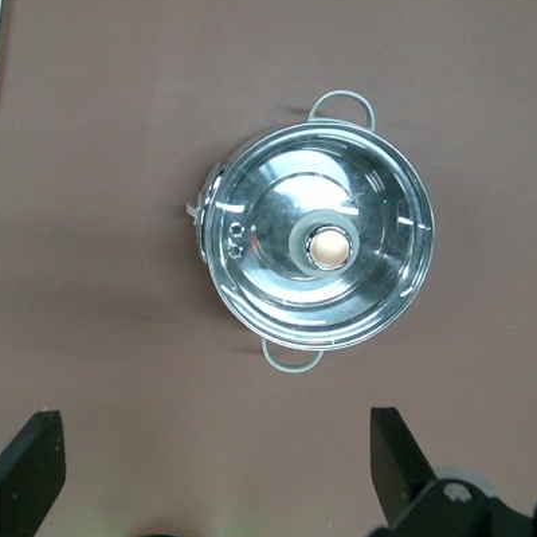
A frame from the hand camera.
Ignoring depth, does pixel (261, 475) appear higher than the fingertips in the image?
no
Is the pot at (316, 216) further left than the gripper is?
no
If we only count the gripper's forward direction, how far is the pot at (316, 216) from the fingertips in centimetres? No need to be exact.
35
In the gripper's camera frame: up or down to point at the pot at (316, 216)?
up
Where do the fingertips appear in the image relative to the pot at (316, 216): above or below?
below
